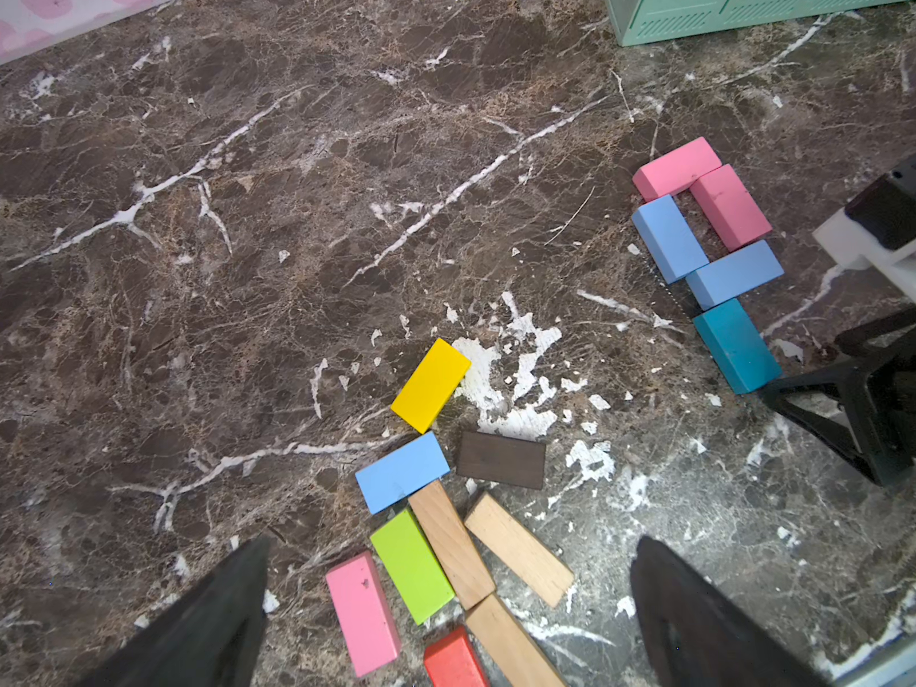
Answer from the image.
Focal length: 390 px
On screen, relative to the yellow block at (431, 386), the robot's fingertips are lower.
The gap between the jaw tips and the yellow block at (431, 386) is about 18cm.
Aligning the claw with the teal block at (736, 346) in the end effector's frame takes 21cm to the right and 4cm down.
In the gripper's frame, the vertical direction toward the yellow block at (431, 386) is down.
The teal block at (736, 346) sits 28cm from the gripper's fingertips.
